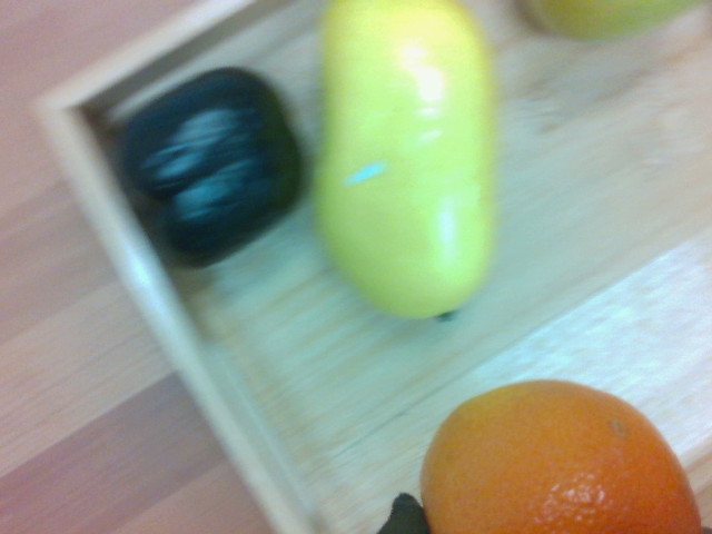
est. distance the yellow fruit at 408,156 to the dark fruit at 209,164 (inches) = 2.3
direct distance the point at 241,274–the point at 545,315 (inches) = 4.3
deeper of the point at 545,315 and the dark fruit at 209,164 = point at 545,315
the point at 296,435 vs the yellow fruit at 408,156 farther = point at 296,435
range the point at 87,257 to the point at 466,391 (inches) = 5.7
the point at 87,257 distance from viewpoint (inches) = 9.6
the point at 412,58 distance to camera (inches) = 7.5
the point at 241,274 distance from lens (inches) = 9.3
